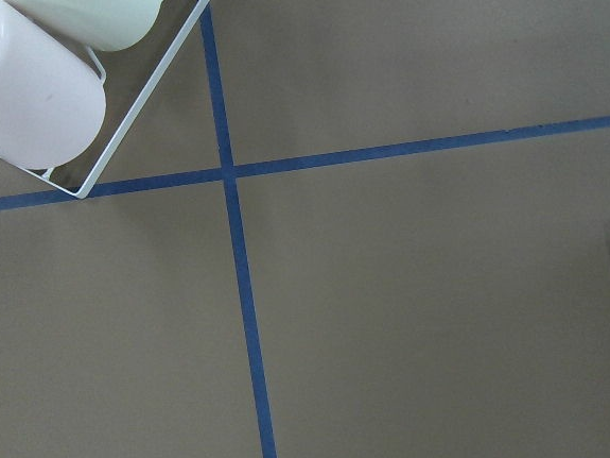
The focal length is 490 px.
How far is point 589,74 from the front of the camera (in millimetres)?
424

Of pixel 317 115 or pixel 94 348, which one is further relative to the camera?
pixel 317 115

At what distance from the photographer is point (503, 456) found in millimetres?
383

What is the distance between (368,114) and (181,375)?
25.2cm

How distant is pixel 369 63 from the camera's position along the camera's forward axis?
410 mm

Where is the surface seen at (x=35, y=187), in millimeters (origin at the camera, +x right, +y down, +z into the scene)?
(-204, -31, 378)

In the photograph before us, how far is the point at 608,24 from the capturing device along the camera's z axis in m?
0.431

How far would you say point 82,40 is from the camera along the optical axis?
0.992ft

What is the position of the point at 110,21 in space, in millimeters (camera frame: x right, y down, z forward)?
(-112, -119, 287)

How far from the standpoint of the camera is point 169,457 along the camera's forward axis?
0.364m

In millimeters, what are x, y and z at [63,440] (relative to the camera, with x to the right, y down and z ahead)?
(-176, 154, 360)

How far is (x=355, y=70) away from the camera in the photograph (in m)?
0.409

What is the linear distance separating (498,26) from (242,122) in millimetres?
236

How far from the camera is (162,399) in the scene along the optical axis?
0.369 meters

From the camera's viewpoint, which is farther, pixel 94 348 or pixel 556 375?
pixel 556 375

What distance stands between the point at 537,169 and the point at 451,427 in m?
0.222

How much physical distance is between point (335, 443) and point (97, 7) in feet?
1.088

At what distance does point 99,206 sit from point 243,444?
210 mm

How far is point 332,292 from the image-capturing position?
387mm

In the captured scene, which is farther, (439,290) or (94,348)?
(439,290)

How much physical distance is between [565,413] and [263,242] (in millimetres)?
278
